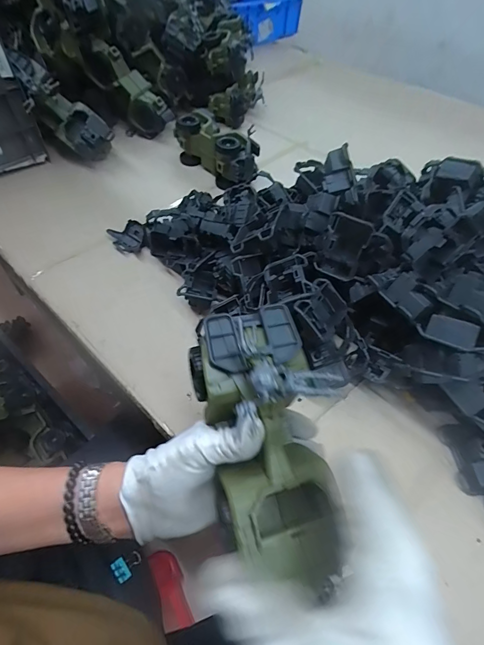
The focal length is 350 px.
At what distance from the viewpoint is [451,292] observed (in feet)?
1.076

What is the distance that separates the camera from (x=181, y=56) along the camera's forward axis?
2.600 ft

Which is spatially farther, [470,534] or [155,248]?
[155,248]

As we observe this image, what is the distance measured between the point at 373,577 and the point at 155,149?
79.6cm

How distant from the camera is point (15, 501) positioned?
0.270m

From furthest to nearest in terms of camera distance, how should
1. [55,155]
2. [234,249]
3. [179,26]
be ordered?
[179,26] > [55,155] > [234,249]

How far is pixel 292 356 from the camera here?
25.8cm

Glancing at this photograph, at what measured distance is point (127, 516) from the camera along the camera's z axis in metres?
0.259

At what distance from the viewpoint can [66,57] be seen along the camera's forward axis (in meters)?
0.621

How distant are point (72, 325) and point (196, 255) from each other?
18.6 cm

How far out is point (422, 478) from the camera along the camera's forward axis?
0.351 metres

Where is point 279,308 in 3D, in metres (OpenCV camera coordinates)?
(0.029, -0.011, 0.269)

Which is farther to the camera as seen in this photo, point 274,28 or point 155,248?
point 274,28

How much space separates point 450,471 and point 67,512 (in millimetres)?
353

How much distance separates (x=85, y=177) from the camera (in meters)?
0.673

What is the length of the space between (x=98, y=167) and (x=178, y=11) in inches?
15.49

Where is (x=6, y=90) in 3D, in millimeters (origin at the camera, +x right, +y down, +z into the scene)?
(-376, -371, 558)

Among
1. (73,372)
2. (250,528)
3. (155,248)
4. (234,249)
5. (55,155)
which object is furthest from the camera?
(73,372)

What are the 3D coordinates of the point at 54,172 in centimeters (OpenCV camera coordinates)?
(-36.4, -29.0, 67.6)

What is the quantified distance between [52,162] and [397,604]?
80.4 cm

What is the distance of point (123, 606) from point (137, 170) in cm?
70.6

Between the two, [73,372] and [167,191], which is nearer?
[167,191]

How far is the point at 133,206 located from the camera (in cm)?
70.3
